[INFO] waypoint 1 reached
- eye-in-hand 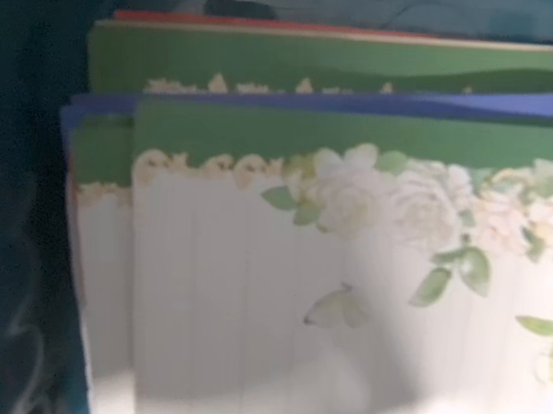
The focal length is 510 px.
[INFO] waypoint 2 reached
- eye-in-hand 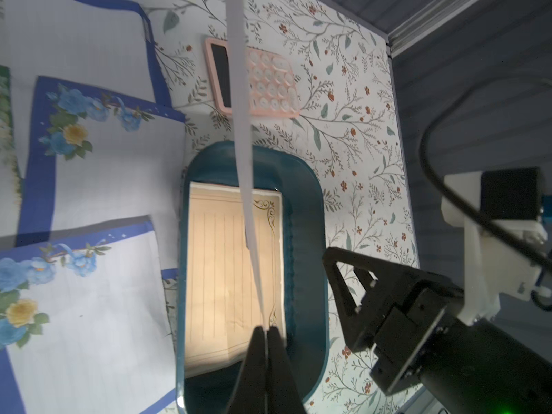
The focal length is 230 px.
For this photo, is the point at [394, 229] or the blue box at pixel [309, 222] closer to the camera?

The closer one is the blue box at pixel [309, 222].

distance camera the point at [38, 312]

17 cm.

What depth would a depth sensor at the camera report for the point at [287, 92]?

Close to 34 cm.

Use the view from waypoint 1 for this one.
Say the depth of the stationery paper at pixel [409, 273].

The depth is 10 cm.

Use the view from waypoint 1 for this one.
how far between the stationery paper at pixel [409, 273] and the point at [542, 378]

Approximately 4 cm.

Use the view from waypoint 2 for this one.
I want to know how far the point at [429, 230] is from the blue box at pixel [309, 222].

43 cm

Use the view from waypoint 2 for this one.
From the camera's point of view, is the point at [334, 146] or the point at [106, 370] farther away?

the point at [334, 146]

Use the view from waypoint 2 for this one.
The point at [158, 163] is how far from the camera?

It's 23 cm away.

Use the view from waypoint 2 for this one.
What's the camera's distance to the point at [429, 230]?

The point at [429, 230] sits about 58 cm away.

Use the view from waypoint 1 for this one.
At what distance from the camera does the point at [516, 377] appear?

Roughly 10 cm.

